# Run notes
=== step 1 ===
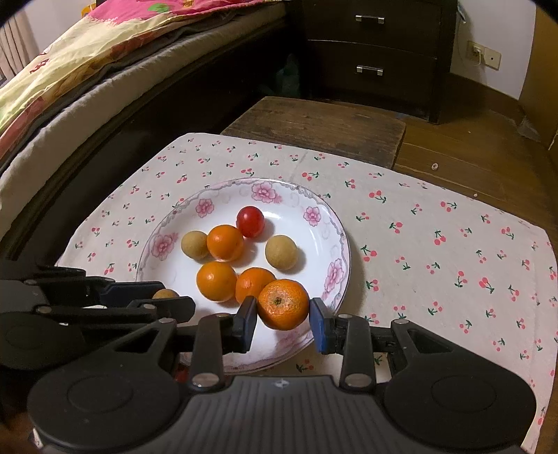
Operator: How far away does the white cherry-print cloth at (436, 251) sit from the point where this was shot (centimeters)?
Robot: 21.6 cm
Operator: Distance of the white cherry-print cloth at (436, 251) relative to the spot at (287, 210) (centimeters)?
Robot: 15.0 cm
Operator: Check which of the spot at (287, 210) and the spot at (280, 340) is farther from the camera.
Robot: the spot at (287, 210)
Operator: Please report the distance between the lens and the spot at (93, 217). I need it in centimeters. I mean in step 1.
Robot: 29.8 cm
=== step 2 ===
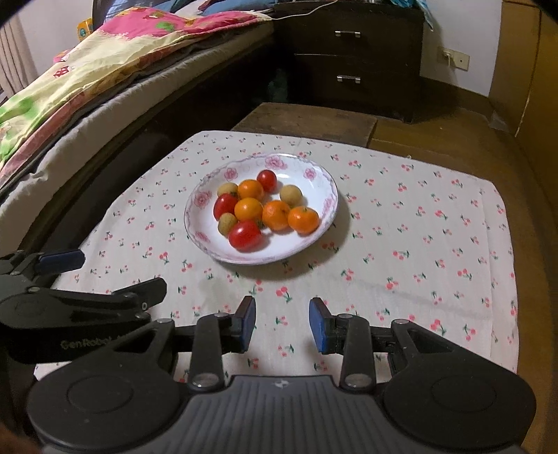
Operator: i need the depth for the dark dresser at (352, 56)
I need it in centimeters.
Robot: 76.9 cm
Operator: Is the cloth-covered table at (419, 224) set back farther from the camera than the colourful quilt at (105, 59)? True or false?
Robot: false
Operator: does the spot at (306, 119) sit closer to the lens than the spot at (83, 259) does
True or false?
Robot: false
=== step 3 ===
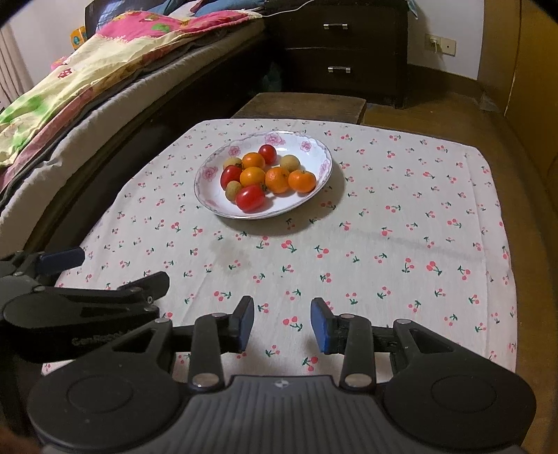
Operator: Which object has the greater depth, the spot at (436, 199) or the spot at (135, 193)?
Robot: the spot at (135, 193)
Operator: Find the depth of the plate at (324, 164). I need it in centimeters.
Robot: 32.2 cm
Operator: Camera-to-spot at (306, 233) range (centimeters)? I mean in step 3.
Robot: 29.4 cm
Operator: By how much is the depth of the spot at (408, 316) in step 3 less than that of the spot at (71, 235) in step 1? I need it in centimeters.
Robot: 8.8 cm
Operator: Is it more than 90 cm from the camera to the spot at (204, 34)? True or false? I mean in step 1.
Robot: false
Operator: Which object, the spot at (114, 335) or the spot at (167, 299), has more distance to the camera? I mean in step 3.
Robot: the spot at (167, 299)
